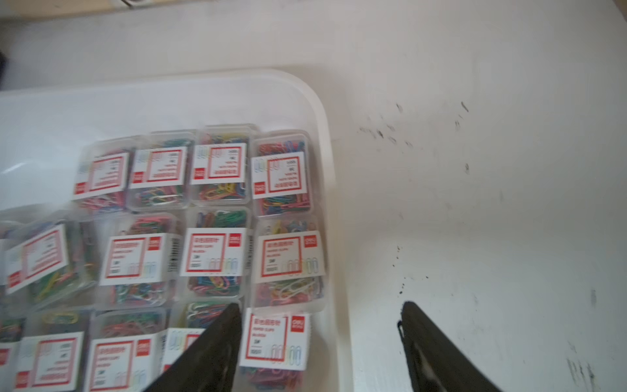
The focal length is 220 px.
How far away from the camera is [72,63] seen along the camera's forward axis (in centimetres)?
27.2

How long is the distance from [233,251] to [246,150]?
8.6cm

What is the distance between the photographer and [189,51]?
0.272m

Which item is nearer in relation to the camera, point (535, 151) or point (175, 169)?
point (175, 169)

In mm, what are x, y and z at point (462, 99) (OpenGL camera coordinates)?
(159, 95, -242)

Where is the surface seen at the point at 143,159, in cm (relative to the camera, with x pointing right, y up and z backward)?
(-16.2, 2.8, -20.2)

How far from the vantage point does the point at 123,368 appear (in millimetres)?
159

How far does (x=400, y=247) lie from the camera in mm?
202

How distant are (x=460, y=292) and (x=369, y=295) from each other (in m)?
0.080

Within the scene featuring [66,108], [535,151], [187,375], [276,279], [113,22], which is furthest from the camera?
[113,22]

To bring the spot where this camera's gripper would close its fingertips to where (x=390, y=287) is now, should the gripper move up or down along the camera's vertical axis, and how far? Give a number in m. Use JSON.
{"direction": "down", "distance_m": 0.028}

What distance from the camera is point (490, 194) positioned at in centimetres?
21.3

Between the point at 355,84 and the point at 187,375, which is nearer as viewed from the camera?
the point at 187,375

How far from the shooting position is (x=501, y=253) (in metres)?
0.199

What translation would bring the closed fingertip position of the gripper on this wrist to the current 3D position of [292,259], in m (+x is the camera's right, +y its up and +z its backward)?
(-0.021, 0.001, -0.078)

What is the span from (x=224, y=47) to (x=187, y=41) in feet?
0.165

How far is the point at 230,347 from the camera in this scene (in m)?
0.087

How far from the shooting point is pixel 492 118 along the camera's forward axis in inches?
9.25

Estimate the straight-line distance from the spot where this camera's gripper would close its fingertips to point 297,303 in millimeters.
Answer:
78

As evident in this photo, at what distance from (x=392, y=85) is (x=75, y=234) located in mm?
337

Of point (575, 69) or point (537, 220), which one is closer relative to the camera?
point (537, 220)

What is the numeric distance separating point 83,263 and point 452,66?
0.410 m

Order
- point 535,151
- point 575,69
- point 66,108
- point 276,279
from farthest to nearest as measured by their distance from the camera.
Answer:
point 575,69 > point 535,151 > point 66,108 > point 276,279

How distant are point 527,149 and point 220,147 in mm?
306

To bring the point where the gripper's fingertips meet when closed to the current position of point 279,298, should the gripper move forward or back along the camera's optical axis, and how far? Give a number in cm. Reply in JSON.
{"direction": "forward", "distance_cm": 7.2}

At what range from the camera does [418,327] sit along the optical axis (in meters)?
0.083

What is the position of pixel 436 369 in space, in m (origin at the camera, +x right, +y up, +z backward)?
(0.038, -0.054, -0.071)
